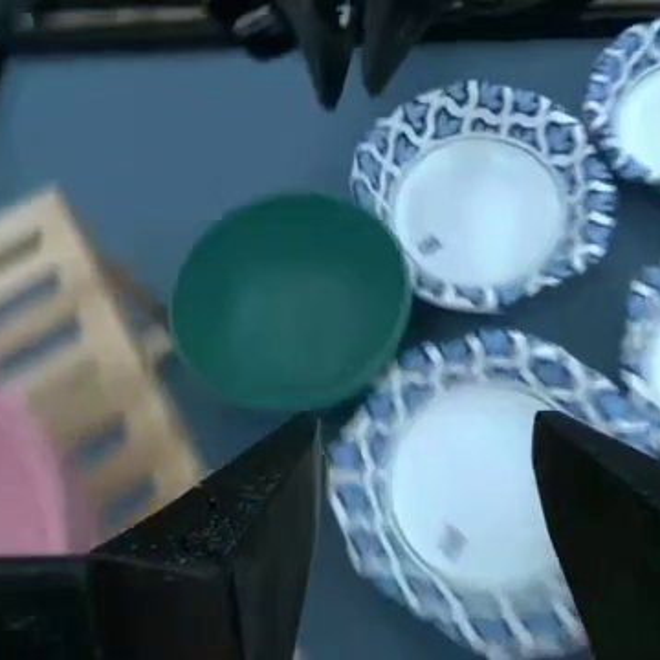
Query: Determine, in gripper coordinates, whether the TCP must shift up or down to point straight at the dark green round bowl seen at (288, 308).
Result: down
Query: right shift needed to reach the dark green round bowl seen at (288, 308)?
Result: no
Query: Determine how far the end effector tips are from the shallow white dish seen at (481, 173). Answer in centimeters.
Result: 39.6 centimeters
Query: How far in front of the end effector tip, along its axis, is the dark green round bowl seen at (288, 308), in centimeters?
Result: 29.8 centimeters
